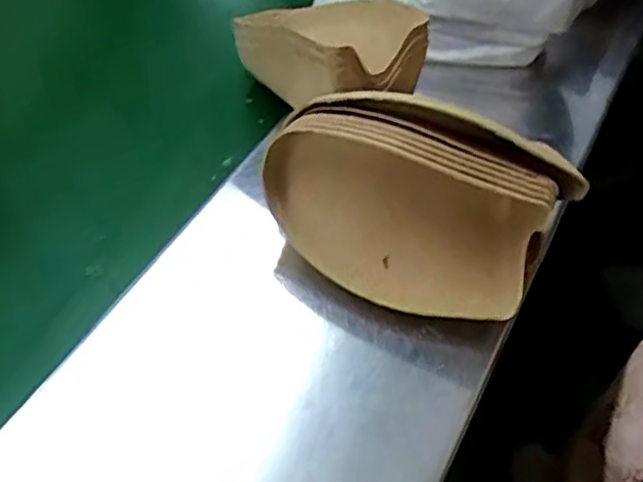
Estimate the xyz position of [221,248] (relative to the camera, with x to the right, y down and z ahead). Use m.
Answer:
(-0.079, 0.006, 0.521)

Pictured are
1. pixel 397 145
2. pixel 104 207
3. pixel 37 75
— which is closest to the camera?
pixel 397 145

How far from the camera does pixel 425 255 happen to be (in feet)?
1.481

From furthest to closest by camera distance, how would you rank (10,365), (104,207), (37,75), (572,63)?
1. (37,75)
2. (572,63)
3. (104,207)
4. (10,365)

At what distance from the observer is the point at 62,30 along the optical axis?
113.7 cm

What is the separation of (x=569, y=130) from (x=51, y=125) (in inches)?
48.50

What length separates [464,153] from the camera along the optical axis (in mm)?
400

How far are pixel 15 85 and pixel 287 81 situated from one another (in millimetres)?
936

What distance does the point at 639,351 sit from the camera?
2.275 feet

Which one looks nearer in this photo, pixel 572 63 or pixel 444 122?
pixel 444 122

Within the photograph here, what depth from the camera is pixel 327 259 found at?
1.449ft

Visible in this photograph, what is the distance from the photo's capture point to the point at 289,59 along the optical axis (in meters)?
0.501

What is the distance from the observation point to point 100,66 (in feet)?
4.490

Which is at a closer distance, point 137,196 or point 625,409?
point 137,196

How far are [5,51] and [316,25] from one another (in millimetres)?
780

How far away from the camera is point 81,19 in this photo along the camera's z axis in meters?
1.144

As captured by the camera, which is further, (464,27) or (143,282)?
(464,27)

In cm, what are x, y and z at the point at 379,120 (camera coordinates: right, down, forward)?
(3.6, -7.3, 40.4)

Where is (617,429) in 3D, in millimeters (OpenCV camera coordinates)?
(293, 187, 655)

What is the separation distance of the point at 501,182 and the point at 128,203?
30.7cm

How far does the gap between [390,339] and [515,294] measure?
0.084 meters

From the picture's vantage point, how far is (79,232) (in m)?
0.520

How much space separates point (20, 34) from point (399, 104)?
2.929 feet
